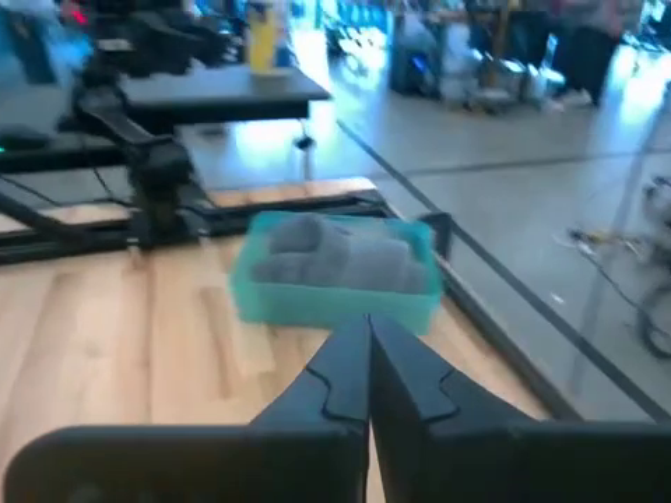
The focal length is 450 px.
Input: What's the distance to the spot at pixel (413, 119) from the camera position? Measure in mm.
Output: 4252 millimeters.
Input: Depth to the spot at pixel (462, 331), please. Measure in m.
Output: 0.569 meters.
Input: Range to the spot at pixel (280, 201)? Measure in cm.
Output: 81.7 centimeters.
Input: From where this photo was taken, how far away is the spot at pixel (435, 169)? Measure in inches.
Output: 127.9 inches.
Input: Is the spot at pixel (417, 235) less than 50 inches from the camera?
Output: Yep.
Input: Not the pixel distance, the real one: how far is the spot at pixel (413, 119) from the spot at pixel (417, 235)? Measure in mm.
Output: 3862 millimeters.
